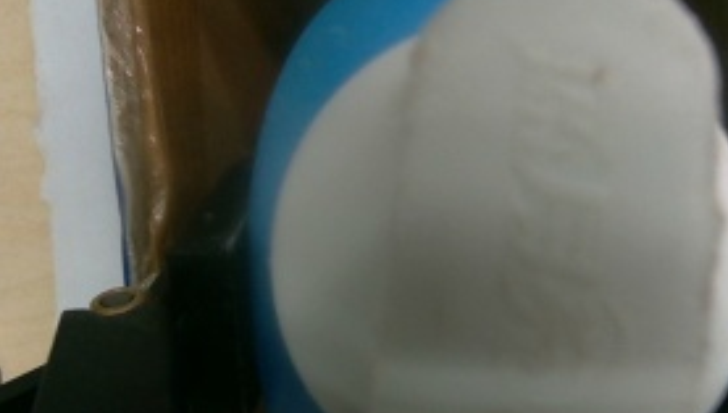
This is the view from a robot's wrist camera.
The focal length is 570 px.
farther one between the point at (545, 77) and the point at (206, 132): the point at (206, 132)
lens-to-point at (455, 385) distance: 0.06 m
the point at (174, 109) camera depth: 0.09 m
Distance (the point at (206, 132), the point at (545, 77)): 0.05 m
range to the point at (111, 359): 0.07 m
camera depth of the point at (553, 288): 0.06 m
